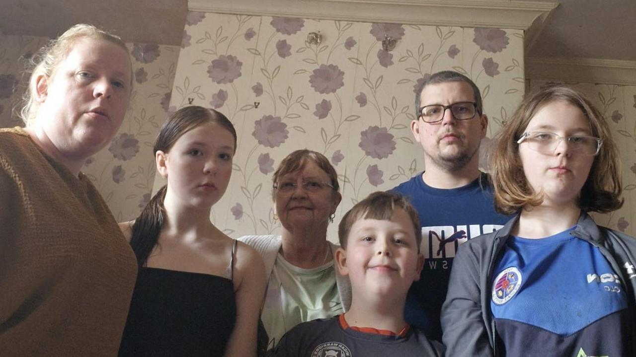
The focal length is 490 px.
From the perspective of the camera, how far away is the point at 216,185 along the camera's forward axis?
1186mm

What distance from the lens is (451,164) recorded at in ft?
4.54

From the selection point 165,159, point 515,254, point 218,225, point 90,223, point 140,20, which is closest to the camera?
point 90,223

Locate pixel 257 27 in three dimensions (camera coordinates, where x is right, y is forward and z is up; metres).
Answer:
(-0.31, 2.54, 0.78)

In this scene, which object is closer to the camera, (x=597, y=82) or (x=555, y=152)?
(x=555, y=152)

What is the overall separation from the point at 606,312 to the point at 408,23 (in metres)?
1.91

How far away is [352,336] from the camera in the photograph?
1080mm

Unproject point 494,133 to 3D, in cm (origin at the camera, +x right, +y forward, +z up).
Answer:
(83, 230, 21)

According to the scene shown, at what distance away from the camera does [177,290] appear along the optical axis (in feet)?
3.61

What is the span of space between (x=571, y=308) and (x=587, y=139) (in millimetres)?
355

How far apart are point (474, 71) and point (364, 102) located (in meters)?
0.56

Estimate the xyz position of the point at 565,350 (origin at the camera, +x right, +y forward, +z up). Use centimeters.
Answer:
(43, 86, -30)

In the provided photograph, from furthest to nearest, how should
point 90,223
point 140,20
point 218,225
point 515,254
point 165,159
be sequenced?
1. point 140,20
2. point 218,225
3. point 165,159
4. point 515,254
5. point 90,223

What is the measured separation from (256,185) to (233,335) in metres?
1.20

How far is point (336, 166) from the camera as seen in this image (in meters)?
2.29

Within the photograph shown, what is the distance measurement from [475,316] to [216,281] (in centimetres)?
57

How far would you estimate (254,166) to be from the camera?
232 cm

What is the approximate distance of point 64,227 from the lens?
79 cm

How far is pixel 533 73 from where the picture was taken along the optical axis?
9.12ft

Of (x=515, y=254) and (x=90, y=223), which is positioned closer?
(x=90, y=223)

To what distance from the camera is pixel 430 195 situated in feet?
4.60

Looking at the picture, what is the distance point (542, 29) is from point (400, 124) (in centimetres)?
91

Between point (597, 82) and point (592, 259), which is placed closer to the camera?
point (592, 259)
